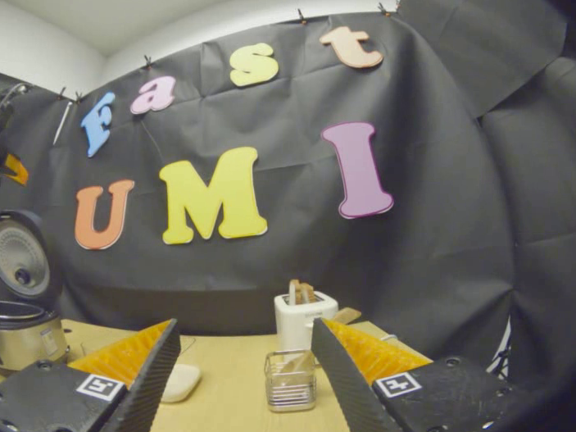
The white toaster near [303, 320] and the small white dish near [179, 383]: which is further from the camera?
The white toaster
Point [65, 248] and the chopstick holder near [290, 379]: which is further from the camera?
Point [65, 248]
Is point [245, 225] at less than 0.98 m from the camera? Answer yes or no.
Yes
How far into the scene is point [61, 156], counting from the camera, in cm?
About 98.2 cm
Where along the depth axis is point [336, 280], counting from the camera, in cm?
About 74.1 cm
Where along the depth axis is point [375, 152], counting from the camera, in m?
About 0.756 m
